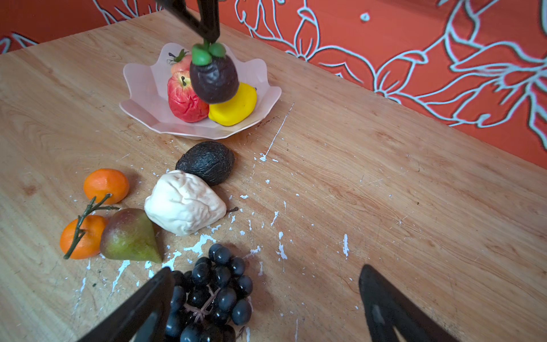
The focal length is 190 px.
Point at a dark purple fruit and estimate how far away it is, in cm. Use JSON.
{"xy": [215, 82], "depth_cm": 22.3}
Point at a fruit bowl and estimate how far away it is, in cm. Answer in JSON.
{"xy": [147, 105], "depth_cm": 31.5}
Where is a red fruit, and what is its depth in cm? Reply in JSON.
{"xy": [189, 108], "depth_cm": 30.8}
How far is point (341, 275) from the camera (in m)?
0.24
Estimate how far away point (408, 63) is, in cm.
44.3
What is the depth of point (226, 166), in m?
0.26
